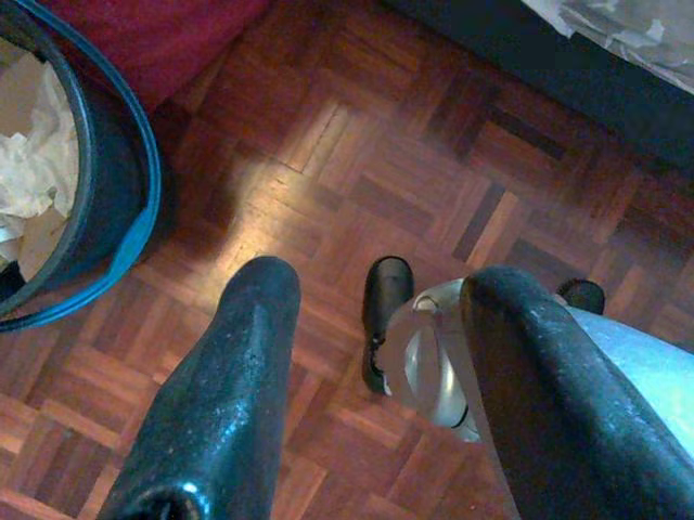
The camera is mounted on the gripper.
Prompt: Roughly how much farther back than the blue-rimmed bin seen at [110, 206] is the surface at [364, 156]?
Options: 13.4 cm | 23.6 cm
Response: 23.6 cm

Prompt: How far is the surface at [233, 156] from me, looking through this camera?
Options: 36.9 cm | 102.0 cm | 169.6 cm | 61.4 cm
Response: 61.4 cm

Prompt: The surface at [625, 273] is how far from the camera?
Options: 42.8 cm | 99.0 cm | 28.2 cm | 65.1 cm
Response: 65.1 cm

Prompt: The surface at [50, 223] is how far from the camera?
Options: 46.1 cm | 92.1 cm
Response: 46.1 cm

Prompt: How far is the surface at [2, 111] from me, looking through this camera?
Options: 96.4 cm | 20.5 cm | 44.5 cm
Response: 44.5 cm

